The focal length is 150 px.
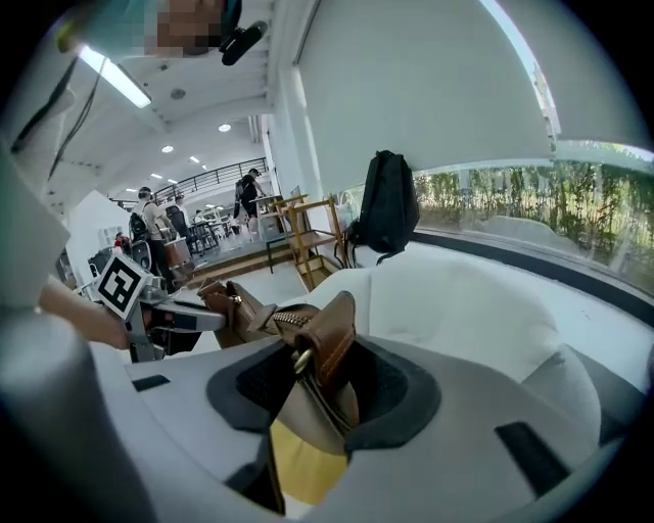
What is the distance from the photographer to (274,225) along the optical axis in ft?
9.756

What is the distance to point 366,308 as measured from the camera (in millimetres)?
447

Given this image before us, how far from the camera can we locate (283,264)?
2171mm

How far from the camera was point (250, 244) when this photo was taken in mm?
2778

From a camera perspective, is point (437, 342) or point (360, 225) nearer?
point (437, 342)

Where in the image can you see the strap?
(330, 332)

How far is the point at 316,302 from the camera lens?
20.93 inches

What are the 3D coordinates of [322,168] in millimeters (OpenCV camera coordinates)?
(-52, -912, 1447)

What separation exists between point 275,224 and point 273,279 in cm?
159.6

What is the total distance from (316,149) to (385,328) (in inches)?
67.82

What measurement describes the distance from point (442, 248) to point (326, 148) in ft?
4.146

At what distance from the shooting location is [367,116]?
682 millimetres

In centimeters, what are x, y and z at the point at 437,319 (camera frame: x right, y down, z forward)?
(23.9, 13.6, 27.6)

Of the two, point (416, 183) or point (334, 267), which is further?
point (334, 267)

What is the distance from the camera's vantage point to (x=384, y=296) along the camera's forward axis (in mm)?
408

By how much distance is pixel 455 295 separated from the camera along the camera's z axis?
26.2 centimetres

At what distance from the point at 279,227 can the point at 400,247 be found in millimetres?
2769

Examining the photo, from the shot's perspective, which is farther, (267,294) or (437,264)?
(267,294)
